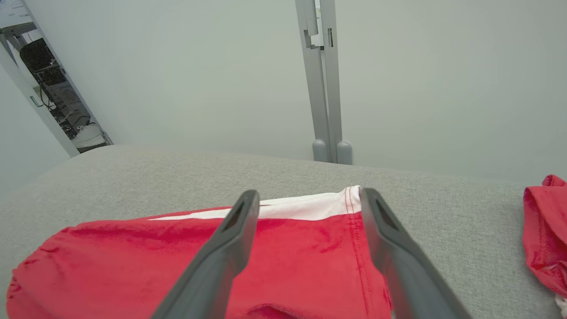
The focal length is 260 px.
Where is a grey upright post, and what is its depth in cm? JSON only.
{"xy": [315, 80], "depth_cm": 60.8}
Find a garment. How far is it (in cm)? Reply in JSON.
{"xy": [141, 274], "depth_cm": 21.8}
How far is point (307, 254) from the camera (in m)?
0.235
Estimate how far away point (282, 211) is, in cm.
27.0
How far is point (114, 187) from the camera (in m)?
0.405
